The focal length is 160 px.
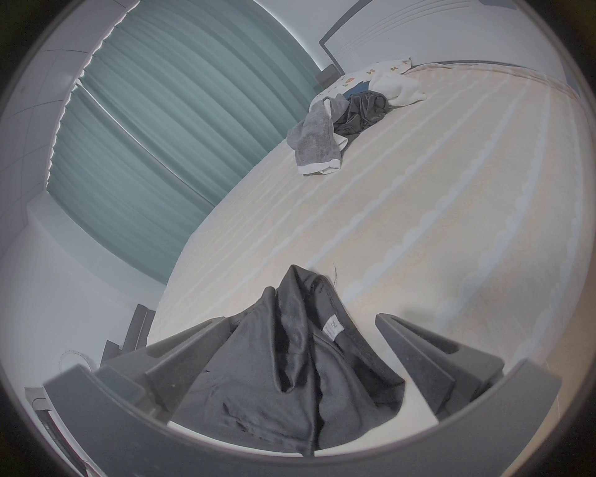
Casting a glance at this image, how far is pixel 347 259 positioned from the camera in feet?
0.625

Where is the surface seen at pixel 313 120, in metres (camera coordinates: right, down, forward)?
(0.039, -0.280, 0.330)

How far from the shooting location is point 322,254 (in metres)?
0.222

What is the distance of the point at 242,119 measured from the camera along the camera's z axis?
1.202m

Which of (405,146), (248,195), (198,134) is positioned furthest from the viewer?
(198,134)

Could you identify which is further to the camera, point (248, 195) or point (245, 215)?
point (248, 195)

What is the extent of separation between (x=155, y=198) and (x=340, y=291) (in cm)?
203.3

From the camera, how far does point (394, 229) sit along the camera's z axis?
0.169 meters

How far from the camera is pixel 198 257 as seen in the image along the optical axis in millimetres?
664

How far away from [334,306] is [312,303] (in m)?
0.025

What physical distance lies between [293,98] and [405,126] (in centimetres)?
142.8

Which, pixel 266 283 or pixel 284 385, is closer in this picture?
pixel 284 385

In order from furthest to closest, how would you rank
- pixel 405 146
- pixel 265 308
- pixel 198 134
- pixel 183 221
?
pixel 183 221 > pixel 198 134 > pixel 405 146 > pixel 265 308

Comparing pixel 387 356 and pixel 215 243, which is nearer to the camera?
pixel 387 356

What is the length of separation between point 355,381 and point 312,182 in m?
0.363

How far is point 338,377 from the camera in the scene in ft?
0.347

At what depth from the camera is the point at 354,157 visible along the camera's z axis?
0.314m

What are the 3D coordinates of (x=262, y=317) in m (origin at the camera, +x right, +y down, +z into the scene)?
(-0.043, 0.096, 0.183)

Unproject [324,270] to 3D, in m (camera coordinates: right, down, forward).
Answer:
(0.035, 0.040, 0.202)

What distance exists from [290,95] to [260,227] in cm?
149.3

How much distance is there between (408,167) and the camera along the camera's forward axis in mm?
202

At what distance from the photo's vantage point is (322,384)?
0.356 ft

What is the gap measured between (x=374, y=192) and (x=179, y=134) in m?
1.731
